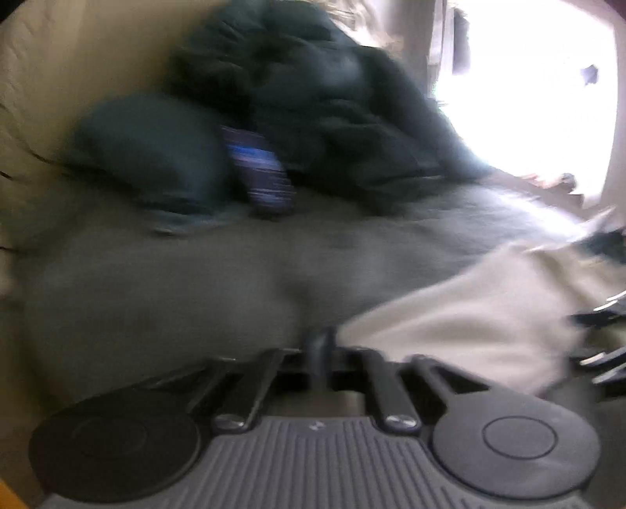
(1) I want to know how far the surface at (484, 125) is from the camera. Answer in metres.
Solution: 2.149 m.
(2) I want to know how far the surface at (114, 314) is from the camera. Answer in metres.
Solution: 0.159 m.
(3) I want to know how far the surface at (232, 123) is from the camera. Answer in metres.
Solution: 0.382 m.
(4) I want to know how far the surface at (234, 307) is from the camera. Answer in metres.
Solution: 0.187 m.
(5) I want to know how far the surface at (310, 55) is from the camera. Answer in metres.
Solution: 0.346 m.
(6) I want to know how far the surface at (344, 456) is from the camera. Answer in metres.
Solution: 0.052 m.
